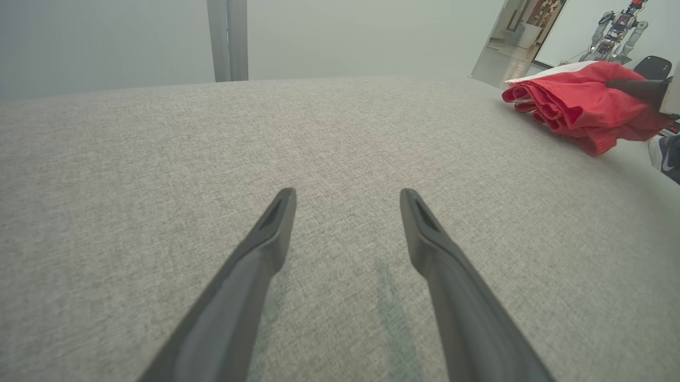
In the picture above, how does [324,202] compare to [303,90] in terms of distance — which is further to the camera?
[303,90]

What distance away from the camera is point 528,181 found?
0.232 meters

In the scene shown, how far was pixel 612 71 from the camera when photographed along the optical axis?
1.039 ft

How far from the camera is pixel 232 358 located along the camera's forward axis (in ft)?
0.193

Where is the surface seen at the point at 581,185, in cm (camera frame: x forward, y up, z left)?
(25.1, -0.2, -24.3)

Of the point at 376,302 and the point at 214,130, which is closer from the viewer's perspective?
the point at 376,302

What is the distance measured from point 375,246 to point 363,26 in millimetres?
714

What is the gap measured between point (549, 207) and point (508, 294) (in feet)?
0.389

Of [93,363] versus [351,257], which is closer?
[93,363]

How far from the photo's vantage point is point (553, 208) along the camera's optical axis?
20.9 centimetres

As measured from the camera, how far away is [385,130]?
0.241 meters

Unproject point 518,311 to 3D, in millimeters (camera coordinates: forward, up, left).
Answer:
(127, -65, -90)

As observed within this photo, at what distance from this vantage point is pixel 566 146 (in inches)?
12.92

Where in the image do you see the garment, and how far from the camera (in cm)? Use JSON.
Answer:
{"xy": [579, 108], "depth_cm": 29.9}

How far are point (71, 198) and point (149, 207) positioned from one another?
1.44 inches

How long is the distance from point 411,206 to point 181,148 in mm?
147

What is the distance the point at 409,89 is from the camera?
368mm

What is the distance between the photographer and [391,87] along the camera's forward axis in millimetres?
360
